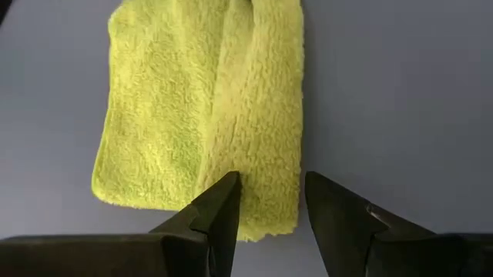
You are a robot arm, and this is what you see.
is it lined up with the towel at (x=202, y=121) within 20 mm or not
Reply YES or NO.
Answer:
NO
Would a 70 mm advance of the TCP along its approach vector fall short of the towel at (x=202, y=121)? Reply YES or NO.
Answer:
NO
